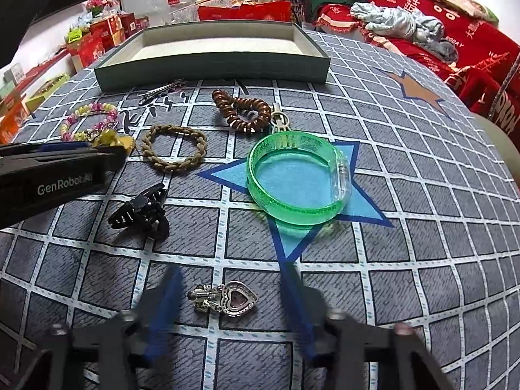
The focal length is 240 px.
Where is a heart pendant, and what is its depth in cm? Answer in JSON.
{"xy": [226, 299], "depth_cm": 11.6}
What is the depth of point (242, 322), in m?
0.11
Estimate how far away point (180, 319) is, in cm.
11.4
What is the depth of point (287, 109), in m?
0.22
